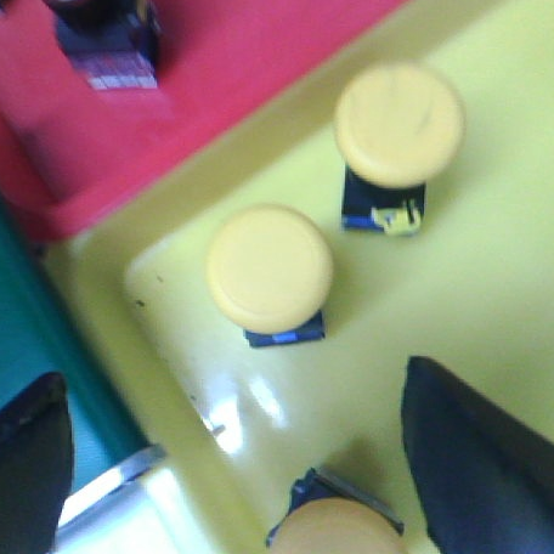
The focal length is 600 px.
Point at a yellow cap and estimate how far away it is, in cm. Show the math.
Location: (399, 116)
Endpoints: (335, 125), (463, 125)
Size in the image = 463 − 335 = 128 px
Real size ≈ 3.7 cm
Depth = focal length × real size / size in the image = 600 × 3.7 / 128 = 17.3 cm
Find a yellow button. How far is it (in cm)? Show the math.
Location: (334, 524)
Endpoints: (282, 526), (389, 526)
Size in the image = 389 − 282 = 107 px
Real size ≈ 2.9 cm
Depth = focal length × real size / size in the image = 600 × 2.9 / 107 = 16.3 cm
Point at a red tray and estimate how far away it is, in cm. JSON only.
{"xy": [67, 150], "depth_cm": 27.9}
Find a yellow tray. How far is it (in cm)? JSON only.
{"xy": [504, 289], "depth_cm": 23.6}
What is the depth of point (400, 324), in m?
0.239
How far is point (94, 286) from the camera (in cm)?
24.2
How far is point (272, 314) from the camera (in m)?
0.172
